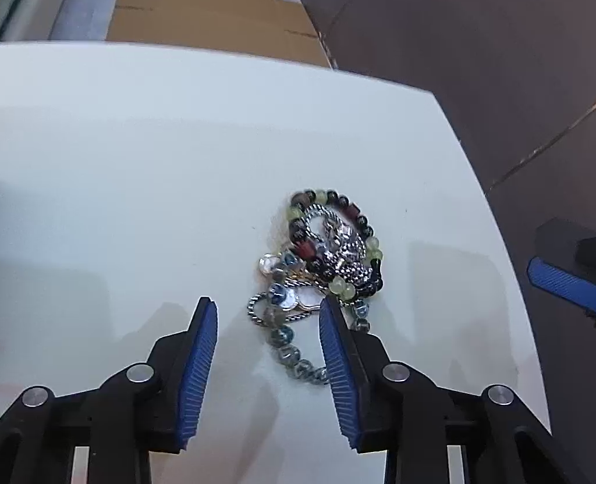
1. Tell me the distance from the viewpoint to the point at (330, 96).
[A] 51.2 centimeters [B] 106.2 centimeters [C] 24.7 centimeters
C
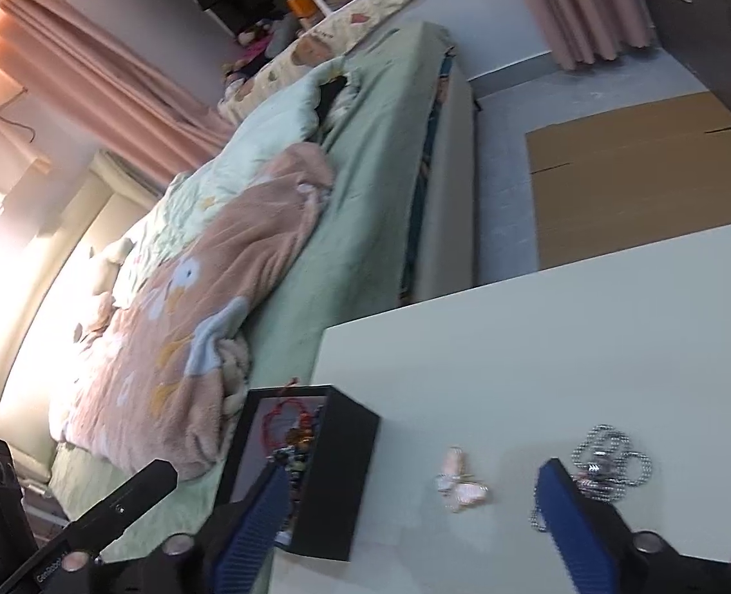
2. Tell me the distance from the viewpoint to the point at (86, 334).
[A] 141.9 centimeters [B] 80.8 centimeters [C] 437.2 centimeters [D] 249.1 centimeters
A
